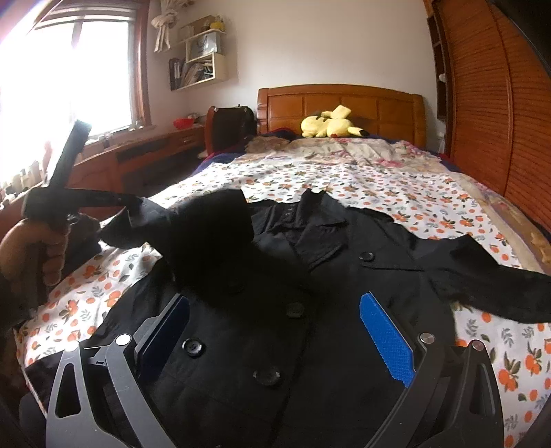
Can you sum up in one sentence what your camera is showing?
A dark garment with large buttons is spread out on a bed with a floral sheet, with gripper fingers in front of it.
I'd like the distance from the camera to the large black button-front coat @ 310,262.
About 34.3 cm.
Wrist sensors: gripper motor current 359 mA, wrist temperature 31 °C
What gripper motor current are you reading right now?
My gripper motor current is 359 mA.
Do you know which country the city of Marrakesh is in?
Morocco
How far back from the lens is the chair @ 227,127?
130.2 cm or so.
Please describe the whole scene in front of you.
A bedroom holds a bed with a wooden headboard and a white sheet patterned with orange flowers, and a dark buttoned garment lies across it. A bright window and a wooden desk are on the left, with small shelves on the wall above, and tall wooden panels stand on the right. A hand holding a black device reaches in from the left, and two gripper fingers with blue edges show at the bottom.
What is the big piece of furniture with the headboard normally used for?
Sleeping or resting
